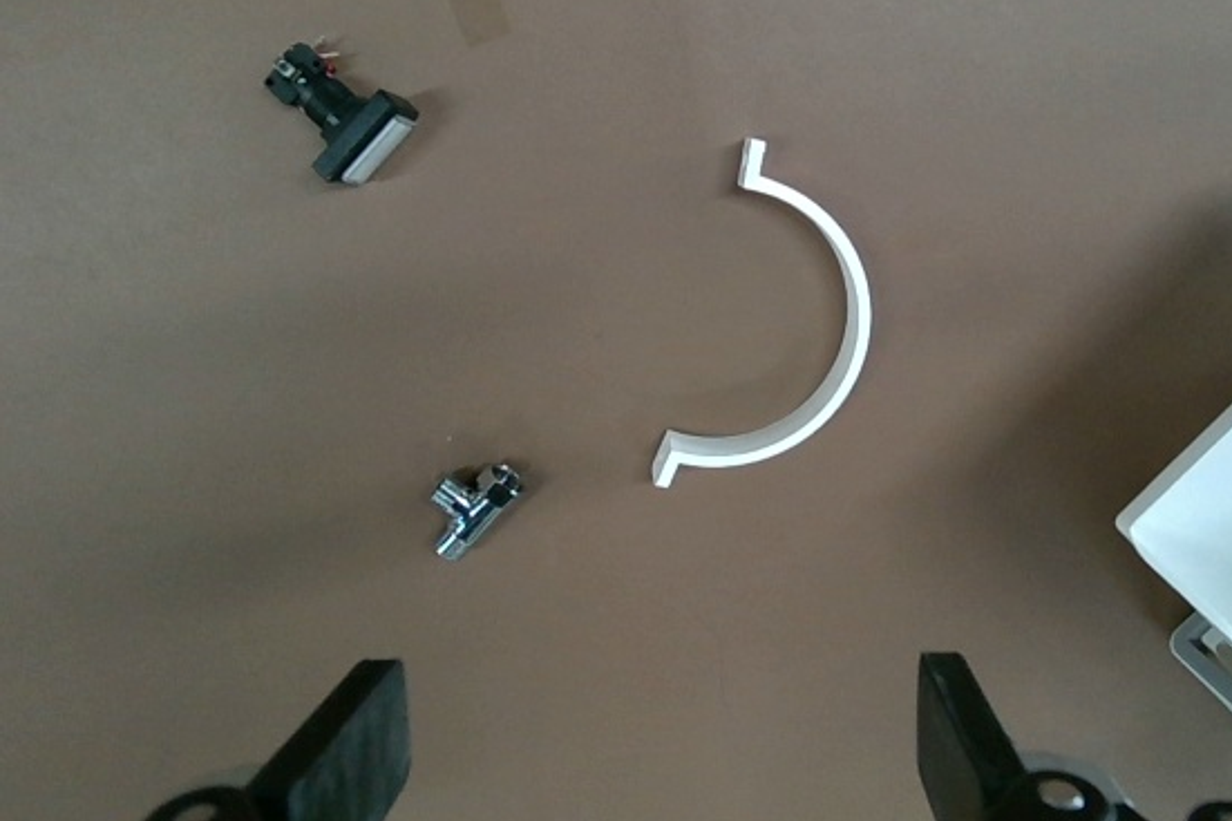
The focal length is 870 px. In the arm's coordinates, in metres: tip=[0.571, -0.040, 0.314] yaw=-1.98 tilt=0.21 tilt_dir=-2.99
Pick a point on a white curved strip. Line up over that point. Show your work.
White curved strip: at (707, 450)
Where the gripper would land: (635, 311)
Offset right in the picture: about 0.036 m
Offset up in the picture: about -0.078 m
Picture right, in the arm's axes = (cos(yaw), sin(yaw)) = (cos(-1.98), sin(-1.98)) = (-0.398, -0.917)
Picture up, in the arm's axes = (-sin(yaw), cos(yaw)) = (0.917, -0.398)
Move = offset right * picture right + offset up * picture up = 0.036 * (-0.398, -0.917) + (-0.078) * (0.917, -0.398) = (-0.086, -0.002) m
Goal = tip + move = (0.571, -0.040) + (-0.086, -0.002) = (0.485, -0.042) m
Length of the move = sqrt((-0.086)^2 + (-0.002)^2) = 0.086 m
Lined up before the move (within 0.02 m)? 0.086 >= 0.02, so no
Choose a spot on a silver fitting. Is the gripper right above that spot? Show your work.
Silver fitting: at (470, 495)
Where the gripper would land: (635, 311)
Offset right in the picture: about -0.092 m
Offset up in the picture: about -0.093 m
Picture right, in the arm's axes = (cos(yaw), sin(yaw)) = (cos(-1.98), sin(-1.98)) = (-0.398, -0.917)
Picture up, in the arm's axes = (-sin(yaw), cos(yaw)) = (0.917, -0.398)
Move = offset right * picture right + offset up * picture up = -0.092 * (-0.398, -0.917) + (-0.093) * (0.917, -0.398) = (-0.049, 0.121) m
Goal = tip + move = (0.571, -0.040) + (-0.049, 0.121) = (0.522, 0.081) m
Length of the move = sqrt((-0.049)^2 + 0.121^2) = 0.131 m
Lined up (within 0.02 m)? 0.131 >= 0.02, so no
